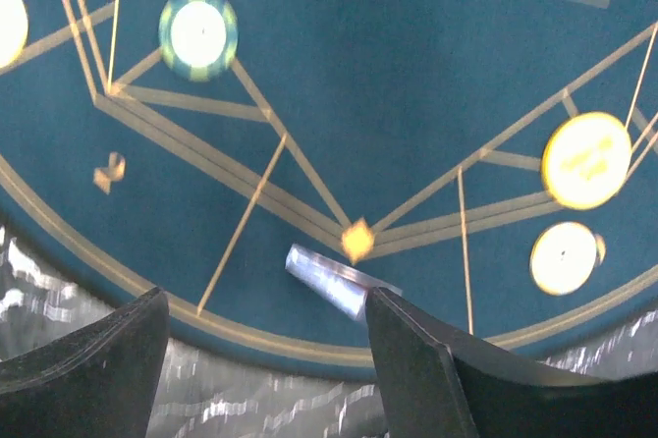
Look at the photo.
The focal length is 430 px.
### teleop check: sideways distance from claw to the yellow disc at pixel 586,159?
right by 18.4 centimetres

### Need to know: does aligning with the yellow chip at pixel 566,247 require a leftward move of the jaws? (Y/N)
N

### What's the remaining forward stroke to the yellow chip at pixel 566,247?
7.6 centimetres

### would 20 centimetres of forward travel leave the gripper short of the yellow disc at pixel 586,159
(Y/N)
N

